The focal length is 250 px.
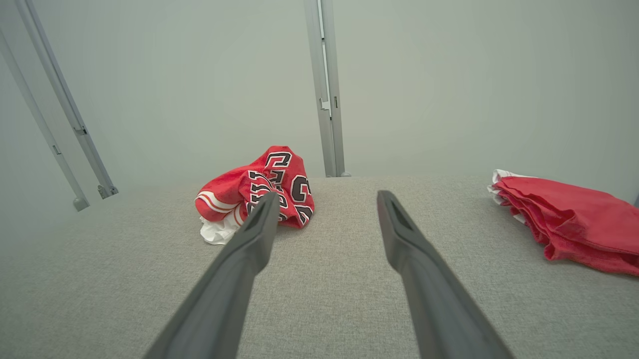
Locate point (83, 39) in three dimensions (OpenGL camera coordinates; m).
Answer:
(-0.844, 0.502, -0.834)

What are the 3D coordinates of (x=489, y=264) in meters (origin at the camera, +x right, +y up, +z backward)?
(0.190, -0.095, -0.269)

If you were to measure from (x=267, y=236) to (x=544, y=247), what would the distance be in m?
0.351

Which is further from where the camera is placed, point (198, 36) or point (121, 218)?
point (198, 36)

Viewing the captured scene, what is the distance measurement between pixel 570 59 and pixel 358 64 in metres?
0.557

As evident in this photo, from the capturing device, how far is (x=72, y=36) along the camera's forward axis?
837 mm

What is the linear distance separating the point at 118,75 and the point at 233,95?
0.456m

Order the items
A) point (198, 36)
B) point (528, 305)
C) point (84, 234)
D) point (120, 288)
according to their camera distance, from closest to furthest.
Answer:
1. point (528, 305)
2. point (120, 288)
3. point (84, 234)
4. point (198, 36)

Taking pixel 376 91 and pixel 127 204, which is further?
pixel 376 91

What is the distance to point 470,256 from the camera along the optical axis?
283 millimetres

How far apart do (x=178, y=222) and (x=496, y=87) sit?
0.850 m

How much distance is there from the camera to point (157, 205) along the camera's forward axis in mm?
508

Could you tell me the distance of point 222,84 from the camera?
32.10 inches

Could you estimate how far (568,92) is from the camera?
2.106 feet

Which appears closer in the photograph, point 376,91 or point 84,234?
point 84,234

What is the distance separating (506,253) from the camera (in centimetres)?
28.0

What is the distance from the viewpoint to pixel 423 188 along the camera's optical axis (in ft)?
1.459

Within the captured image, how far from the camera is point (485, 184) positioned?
17.34 inches

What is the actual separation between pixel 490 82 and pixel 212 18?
2.738ft

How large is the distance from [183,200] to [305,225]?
0.302 m

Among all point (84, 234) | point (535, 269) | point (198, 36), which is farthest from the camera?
point (198, 36)

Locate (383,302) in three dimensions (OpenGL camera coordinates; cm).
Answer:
(6.4, -12.3, -24.4)

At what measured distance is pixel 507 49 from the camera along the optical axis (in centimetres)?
63.4
